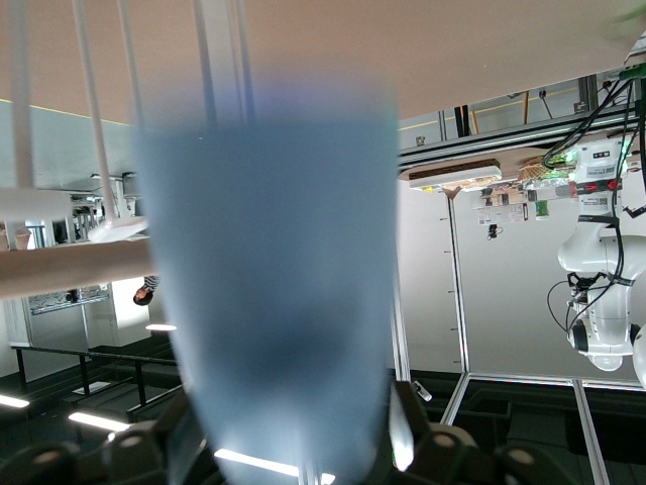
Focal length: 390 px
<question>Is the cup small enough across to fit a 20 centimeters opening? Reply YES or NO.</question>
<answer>YES</answer>
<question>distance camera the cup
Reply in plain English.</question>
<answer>Roughly 10.7 centimeters from the viewpoint.</answer>
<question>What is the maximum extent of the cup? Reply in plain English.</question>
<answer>It's about 10.1 centimeters long.</answer>
